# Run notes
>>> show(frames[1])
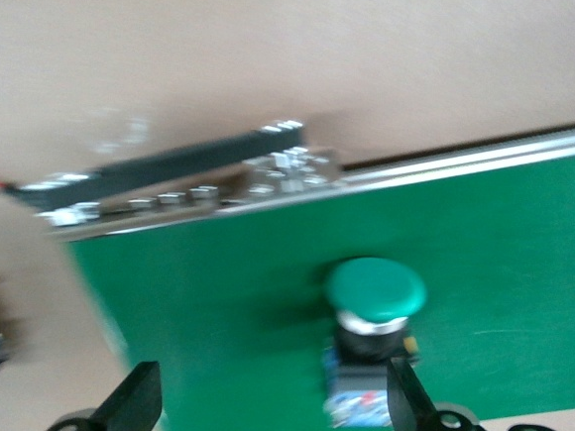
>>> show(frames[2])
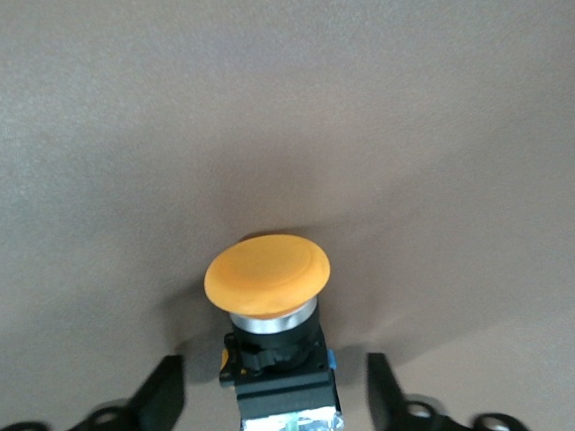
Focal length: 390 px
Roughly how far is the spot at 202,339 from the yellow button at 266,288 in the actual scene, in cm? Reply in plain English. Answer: The real-world distance between the spot at 202,339 and the yellow button at 266,288 is approximately 5.3 cm.
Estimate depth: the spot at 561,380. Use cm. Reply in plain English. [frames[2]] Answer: The camera is separated from the spot at 561,380 by 17.2 cm.
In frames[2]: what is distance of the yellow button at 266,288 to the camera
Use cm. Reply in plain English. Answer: The yellow button at 266,288 appears at a camera distance of 11.3 cm.
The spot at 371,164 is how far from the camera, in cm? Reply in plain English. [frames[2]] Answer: The spot at 371,164 lies at roughly 13.0 cm from the camera.
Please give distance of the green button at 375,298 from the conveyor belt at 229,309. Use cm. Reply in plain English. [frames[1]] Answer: The green button at 375,298 and the conveyor belt at 229,309 are 7.1 cm apart.
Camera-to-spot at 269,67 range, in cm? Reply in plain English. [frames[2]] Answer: Looking through the camera, the spot at 269,67 is about 11.7 cm away.
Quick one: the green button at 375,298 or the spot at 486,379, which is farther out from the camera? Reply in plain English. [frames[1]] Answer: Of the spot at 486,379 and the green button at 375,298, the one farther from the camera is the spot at 486,379.
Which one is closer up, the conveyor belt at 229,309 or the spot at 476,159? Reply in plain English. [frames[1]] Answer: Looking at the conveyor belt at 229,309 and the spot at 476,159, what sits nearer the lens is the spot at 476,159.
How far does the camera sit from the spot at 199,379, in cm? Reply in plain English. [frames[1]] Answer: The depth of the spot at 199,379 is 20.4 cm.
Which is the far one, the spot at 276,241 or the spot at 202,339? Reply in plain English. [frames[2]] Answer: Of the spot at 276,241 and the spot at 202,339, the more distant from the viewpoint is the spot at 202,339.
